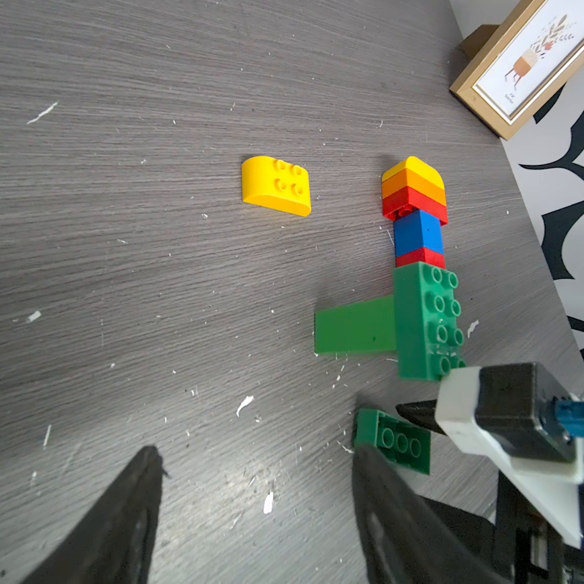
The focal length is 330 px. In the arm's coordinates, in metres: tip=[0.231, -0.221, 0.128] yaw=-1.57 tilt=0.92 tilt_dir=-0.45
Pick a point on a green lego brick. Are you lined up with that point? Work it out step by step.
Green lego brick: pixel (403, 441)
Spot straight below the gripper: (154, 434)
Offset right in the image ≈ 0.188 m
Offset up in the image ≈ -0.011 m
Image right, in the arm's axes = (cos(yaw), sin(yaw)) = (cos(-1.57), sin(-1.57)) = (0.001, -1.000)
Image up, in the arm's axes = (-sin(yaw), cos(yaw)) = (1.000, 0.001)
Move = offset right * image right + offset up * image up = 0.188 * (0.001, -1.000) + (-0.011) * (1.000, 0.001) = (-0.011, -0.188) m
Target = tip + move = (0.231, -0.221) + (-0.011, -0.188) = (0.220, -0.409) m
Length of the move = sqrt((-0.011)^2 + (-0.188)^2) = 0.188 m
Lined up (within 0.02 m)? 0.188 >= 0.02, so no
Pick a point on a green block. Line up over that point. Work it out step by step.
Green block: pixel (355, 327)
Spot straight below the gripper: (154, 434)
Offset right in the image ≈ 0.121 m
Offset up in the image ≈ 0.062 m
Image right, in the arm's axes = (cos(yaw), sin(yaw)) = (cos(-1.57), sin(-1.57)) = (0.001, -1.000)
Image up, in the arm's axes = (-sin(yaw), cos(yaw)) = (1.000, 0.001)
Move = offset right * image right + offset up * image up = 0.121 * (0.001, -1.000) + 0.062 * (1.000, 0.001) = (0.062, -0.121) m
Target = tip + move = (0.231, -0.221) + (0.062, -0.121) = (0.293, -0.342) m
Length of the move = sqrt(0.062^2 + (-0.121)^2) = 0.136 m
Lined up before moving (within 0.02 m)? 0.136 >= 0.02, so no
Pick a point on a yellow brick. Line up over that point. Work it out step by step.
Yellow brick: pixel (277, 189)
Spot straight below the gripper: (154, 434)
Offset right in the image ≈ 0.071 m
Offset up in the image ≈ 0.160 m
Image right, in the arm's axes = (cos(yaw), sin(yaw)) = (cos(-1.57), sin(-1.57)) = (0.001, -1.000)
Image up, in the arm's axes = (-sin(yaw), cos(yaw)) = (1.000, 0.001)
Move = offset right * image right + offset up * image up = 0.071 * (0.001, -1.000) + 0.160 * (1.000, 0.001) = (0.160, -0.071) m
Target = tip + move = (0.231, -0.221) + (0.160, -0.071) = (0.391, -0.292) m
Length of the move = sqrt(0.160^2 + (-0.071)^2) = 0.175 m
Lined up before moving (within 0.02 m)? 0.175 >= 0.02, so no
